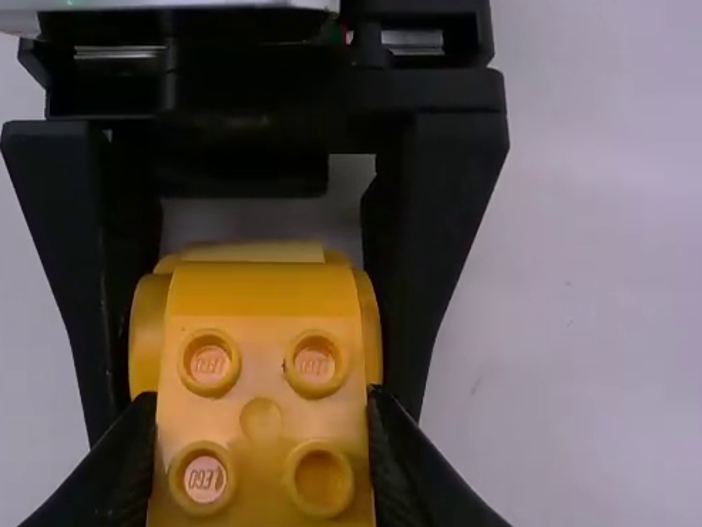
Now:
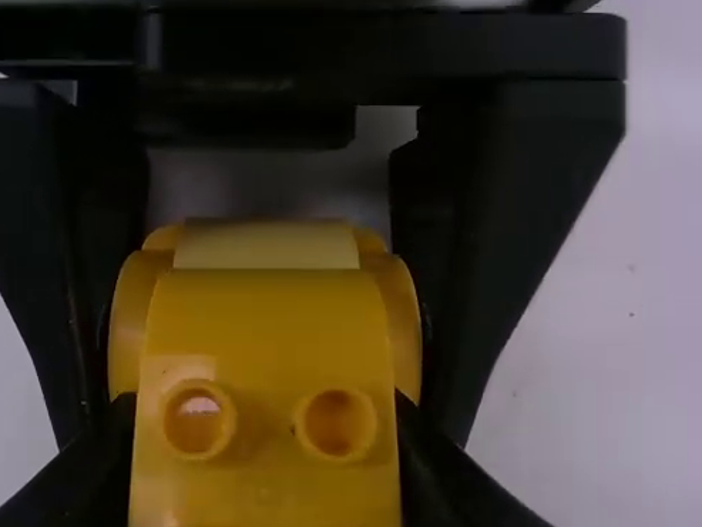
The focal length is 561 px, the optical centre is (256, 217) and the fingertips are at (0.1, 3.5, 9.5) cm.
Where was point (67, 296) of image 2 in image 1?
[100, 281]
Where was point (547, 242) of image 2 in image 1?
[461, 237]
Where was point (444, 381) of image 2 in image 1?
[397, 354]
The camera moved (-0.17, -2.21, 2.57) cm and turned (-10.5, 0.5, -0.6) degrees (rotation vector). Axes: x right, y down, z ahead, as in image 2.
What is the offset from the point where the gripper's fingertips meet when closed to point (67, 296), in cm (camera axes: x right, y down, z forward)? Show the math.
Same point in image 1: (100, 281)
Lens distortion: small
Corrected for the turn = (100, 281) rotated by (10.5, -0.5, 0.6) degrees = (95, 176)
Parallax in y = 176 - 296 = -120 px
Pixels from centre = 176 - 217 = -41 px
Depth = (focal length × move down - pixels from centre × move ahead) / parallax = (561 × (-2.21) - (-41) × 2.57) / (-120) = (-1239.81 - (-105.37)) / (-120) = -1134.44 / (-120) = 9.5 cm
Right of the camera = (x - centre x) × depth / focal length = (67 - 256) × 9.5 / 561 = -3.2 cm
Down from the camera = (y - centre y) × depth / focal length = (296 - 217) × 9.5 / 561 = 1.3 cm
From the fingertips = (right, down, depth) - fingertips = (-3.2, 1.3, 9.5) - (0.1, 3.5, 9.5) = (-3.3, -2.2, 0.0) cm
Is that point where the fingertips would close? no
